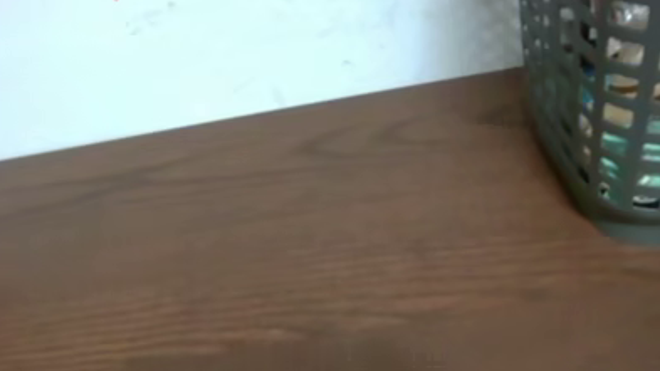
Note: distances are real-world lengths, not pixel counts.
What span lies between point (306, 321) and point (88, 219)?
0.288m

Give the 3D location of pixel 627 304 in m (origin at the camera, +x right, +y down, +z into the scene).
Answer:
(0.207, 0.083, 0.367)

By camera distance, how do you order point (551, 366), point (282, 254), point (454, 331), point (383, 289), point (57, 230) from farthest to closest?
point (57, 230) → point (282, 254) → point (383, 289) → point (454, 331) → point (551, 366)

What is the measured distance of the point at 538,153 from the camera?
51.9cm

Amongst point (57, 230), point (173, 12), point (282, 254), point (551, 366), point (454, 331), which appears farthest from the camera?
point (173, 12)

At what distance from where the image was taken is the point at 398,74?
665mm

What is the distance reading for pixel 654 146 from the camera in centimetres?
35.3

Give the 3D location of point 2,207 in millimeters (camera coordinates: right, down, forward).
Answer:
(-364, 25, 612)

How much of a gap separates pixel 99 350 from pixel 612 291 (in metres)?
0.386

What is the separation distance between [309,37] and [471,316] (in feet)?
1.254

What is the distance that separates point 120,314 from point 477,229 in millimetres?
305

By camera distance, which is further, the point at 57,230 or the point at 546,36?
the point at 57,230

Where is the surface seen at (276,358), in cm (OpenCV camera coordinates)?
(-3.8, 12.4, 38.5)

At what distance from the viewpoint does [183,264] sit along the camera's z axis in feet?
1.580

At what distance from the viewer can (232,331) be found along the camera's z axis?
16.21 inches

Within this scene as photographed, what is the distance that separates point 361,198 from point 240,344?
181 mm

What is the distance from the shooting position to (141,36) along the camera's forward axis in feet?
2.049

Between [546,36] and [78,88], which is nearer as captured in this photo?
[546,36]

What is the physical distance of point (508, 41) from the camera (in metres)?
0.648

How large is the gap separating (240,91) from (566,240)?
41.2 cm

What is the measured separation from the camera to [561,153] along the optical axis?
17.89 inches

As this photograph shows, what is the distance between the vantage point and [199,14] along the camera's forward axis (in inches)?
24.16

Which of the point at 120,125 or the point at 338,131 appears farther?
the point at 120,125
